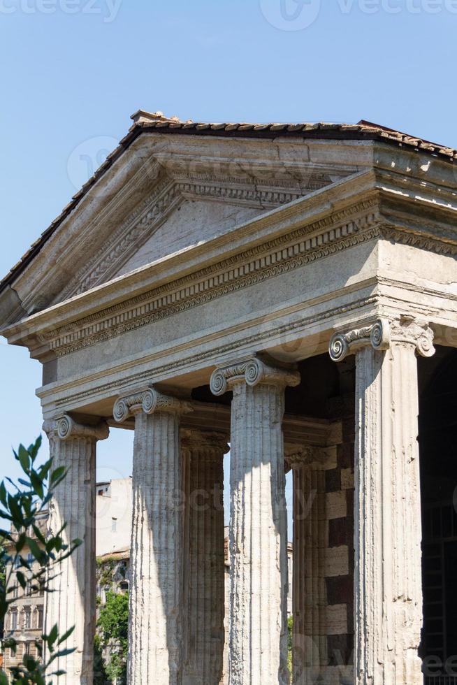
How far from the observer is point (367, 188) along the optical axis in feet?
45.2

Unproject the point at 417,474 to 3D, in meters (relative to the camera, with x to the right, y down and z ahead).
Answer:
(2.19, 1.53, 13.64)

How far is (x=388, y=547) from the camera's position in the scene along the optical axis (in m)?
13.2

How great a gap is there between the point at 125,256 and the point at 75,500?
413cm

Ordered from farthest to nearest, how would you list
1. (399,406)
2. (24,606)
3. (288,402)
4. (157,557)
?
(24,606) > (288,402) > (157,557) > (399,406)

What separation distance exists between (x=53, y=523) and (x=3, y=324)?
12.2 feet

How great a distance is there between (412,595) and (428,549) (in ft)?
19.2

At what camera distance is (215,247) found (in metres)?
16.2

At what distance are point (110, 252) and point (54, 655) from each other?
511 inches

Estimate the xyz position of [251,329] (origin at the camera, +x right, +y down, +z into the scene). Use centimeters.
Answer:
(31, -17, 1585)

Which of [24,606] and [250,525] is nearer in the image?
[250,525]

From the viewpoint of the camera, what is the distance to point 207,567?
1983 centimetres

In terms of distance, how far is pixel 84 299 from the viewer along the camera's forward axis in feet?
62.0

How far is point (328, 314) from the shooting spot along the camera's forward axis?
14.6m

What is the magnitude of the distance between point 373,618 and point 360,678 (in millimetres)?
674

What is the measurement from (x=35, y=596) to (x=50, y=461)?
4519 cm

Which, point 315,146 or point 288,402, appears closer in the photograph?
point 315,146

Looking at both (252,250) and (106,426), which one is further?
(106,426)

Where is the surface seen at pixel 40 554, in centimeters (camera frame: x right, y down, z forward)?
(-103, 116, 646)

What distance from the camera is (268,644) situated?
15.0 m

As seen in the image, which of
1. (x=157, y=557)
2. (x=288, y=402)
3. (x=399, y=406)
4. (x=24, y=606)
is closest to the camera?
(x=399, y=406)

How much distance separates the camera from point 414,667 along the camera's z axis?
1290cm

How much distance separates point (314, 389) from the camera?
2066cm
